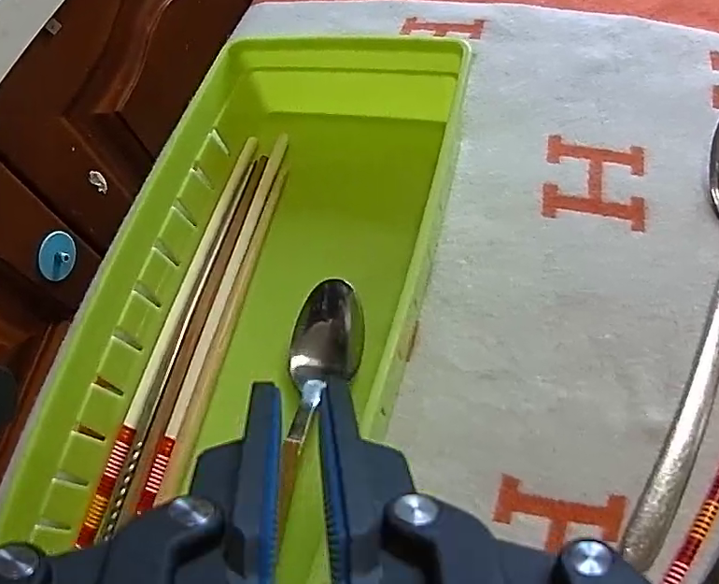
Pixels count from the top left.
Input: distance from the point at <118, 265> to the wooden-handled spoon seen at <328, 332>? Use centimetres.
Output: Approximately 8.5 centimetres.
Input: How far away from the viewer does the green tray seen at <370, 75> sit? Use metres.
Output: Approximately 0.247 metres.
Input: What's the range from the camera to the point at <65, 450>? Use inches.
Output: Approximately 7.5 inches.
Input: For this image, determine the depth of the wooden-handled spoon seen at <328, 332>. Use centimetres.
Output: Approximately 20.7 centimetres.
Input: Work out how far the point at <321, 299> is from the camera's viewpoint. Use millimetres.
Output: Approximately 213 millimetres.
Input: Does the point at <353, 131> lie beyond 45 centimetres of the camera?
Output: No.
